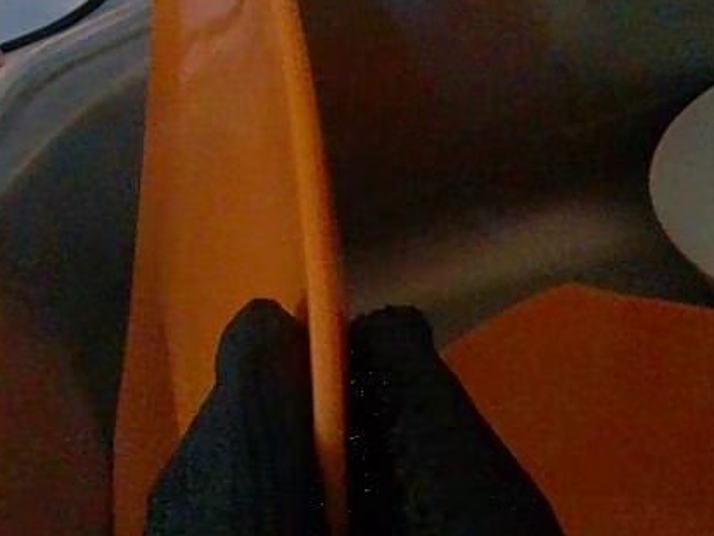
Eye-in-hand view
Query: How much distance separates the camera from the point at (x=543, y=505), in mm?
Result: 65 mm
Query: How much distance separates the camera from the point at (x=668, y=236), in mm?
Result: 288 mm
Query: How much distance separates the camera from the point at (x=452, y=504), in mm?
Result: 62 mm
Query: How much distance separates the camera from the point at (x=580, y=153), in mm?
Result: 340 mm
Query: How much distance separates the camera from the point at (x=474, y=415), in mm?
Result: 72 mm
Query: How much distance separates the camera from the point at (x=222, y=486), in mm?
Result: 62 mm
